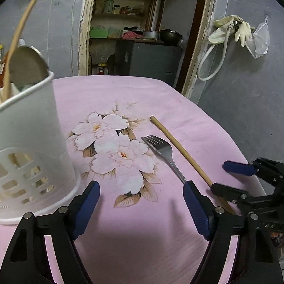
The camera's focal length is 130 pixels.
<question>How far is the pink flowered tablecloth at pixel (131, 92) from the metal fork at pixel (162, 153)?
A) 221 millimeters
B) 43 millimeters
C) 74 millimeters
D) 128 millimeters</question>
<answer>A)</answer>
<question>Work out how far the single wooden chopstick at pixel (183, 151) is from the camera's viewpoint.
A) 105 millimeters
B) 209 millimeters</question>
<answer>B)</answer>
<question>Can you estimate how far the point at (121, 259) is from the single wooden chopstick at pixel (183, 151)?
A) 99 millimeters
B) 56 millimeters
C) 176 millimeters</question>
<answer>C)</answer>
<question>Estimate the camera's range to the pink flowered tablecloth at pixel (131, 92).
A) 188 millimeters
B) 343 millimeters
C) 1148 millimeters
D) 627 millimeters</question>
<answer>B)</answer>
<question>Give me the range from the camera to the metal fork at pixel (162, 153).
A) 99 millimeters
B) 371 millimeters
C) 192 millimeters
D) 717 millimeters</question>
<answer>C)</answer>
<question>depth of the point at (96, 111)
A) 455 millimeters
B) 142 millimeters
C) 79 millimeters
D) 254 millimeters</question>
<answer>D)</answer>
